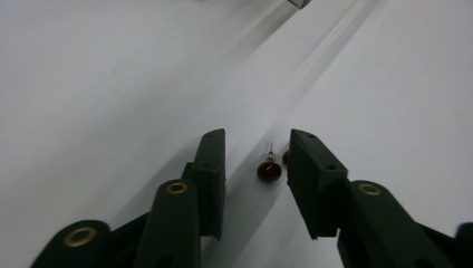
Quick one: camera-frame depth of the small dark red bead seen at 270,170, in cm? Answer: 12.0 cm
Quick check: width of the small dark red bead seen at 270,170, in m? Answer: 0.011 m
